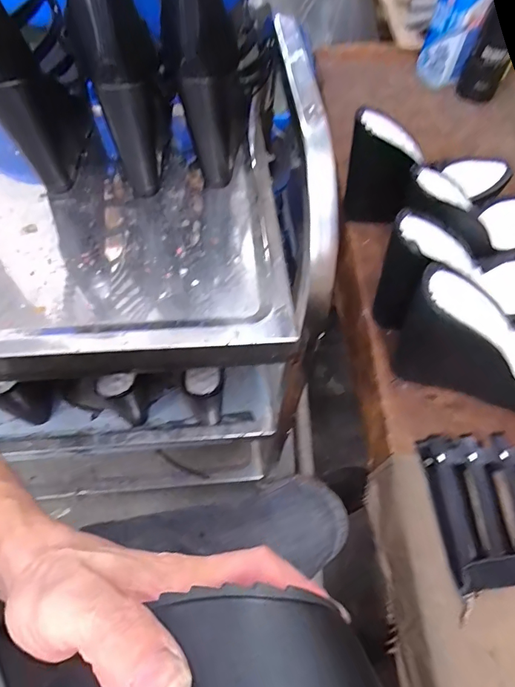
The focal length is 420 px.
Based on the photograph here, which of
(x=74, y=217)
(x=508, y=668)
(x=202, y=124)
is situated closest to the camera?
(x=508, y=668)

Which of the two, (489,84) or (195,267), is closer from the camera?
(195,267)

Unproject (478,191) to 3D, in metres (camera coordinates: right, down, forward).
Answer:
(0.288, -0.198, 0.538)

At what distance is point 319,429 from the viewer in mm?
1075

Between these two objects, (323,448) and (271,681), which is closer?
(271,681)

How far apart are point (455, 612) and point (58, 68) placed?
65.1cm

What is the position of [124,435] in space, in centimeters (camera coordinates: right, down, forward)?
(-20.3, 14.1, 64.5)

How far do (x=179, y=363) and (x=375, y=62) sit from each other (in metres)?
0.73

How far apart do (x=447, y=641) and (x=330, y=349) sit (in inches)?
38.02

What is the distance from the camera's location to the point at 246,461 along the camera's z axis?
909 mm

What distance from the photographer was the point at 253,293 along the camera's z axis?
45.4 cm

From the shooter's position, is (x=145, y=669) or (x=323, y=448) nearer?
(x=145, y=669)

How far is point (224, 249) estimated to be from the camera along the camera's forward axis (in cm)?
48.6

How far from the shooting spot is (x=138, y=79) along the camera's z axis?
1.319 ft

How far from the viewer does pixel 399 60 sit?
0.80 metres

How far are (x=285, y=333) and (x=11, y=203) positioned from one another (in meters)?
0.39

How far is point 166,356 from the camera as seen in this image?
426mm

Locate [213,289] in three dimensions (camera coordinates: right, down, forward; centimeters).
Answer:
(-4.9, -5.9, 45.9)

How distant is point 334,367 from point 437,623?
0.94 metres

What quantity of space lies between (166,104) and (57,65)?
134 mm

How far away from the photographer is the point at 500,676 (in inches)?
12.54

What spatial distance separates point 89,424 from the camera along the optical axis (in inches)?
25.84

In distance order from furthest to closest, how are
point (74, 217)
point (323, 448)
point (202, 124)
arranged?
point (323, 448)
point (74, 217)
point (202, 124)
